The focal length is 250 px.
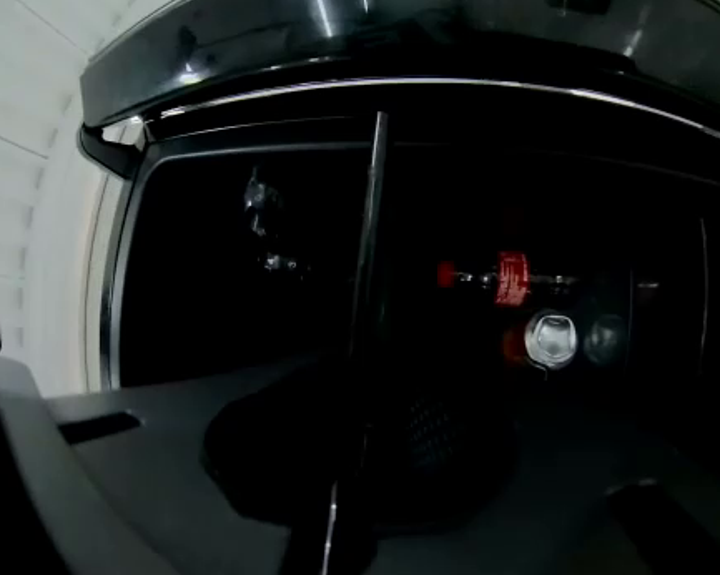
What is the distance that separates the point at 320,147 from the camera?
90 millimetres

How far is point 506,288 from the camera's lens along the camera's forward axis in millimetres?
230

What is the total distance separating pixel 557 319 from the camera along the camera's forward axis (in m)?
0.222

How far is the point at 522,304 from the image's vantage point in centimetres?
24.9

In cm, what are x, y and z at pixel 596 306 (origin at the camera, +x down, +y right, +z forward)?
(3.4, 25.2, 21.3)

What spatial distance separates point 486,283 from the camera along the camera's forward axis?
0.809ft

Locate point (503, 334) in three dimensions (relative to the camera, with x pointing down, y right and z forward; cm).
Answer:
(6.3, 17.1, 28.3)

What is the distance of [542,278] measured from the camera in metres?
0.228

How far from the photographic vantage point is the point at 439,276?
0.862 ft

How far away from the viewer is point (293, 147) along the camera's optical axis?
0.093 metres

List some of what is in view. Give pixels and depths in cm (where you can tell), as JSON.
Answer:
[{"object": "round pale cap", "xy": [549, 338], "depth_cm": 22.3}, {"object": "shelf", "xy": [376, 225]}, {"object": "red-labelled bottle", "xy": [511, 278], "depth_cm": 22.6}]
